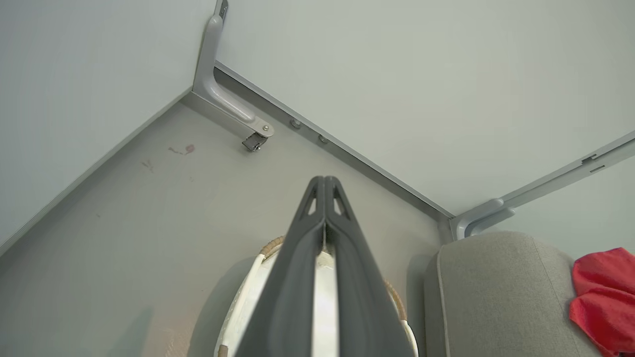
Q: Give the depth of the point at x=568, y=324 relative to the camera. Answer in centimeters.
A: 37.1 centimeters.
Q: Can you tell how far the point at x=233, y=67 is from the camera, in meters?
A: 0.635 meters.
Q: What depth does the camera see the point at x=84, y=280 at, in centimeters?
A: 34.5 centimeters.
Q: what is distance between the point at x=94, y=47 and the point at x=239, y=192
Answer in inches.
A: 14.5 inches.
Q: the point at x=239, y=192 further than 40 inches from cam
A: No.
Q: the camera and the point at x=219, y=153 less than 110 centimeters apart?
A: Yes.
